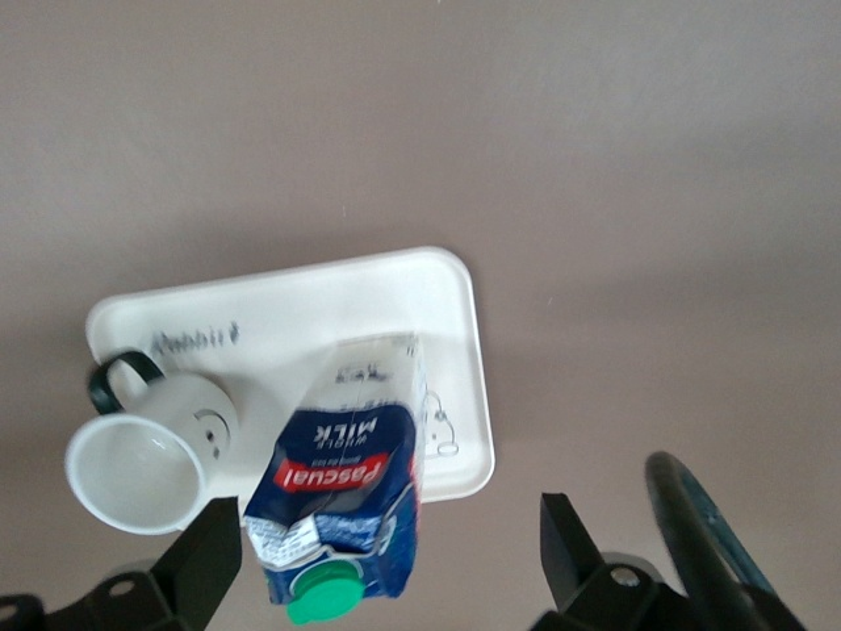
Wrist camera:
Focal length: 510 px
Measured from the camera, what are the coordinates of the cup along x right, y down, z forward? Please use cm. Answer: [-21.0, 10.8, 37.5]
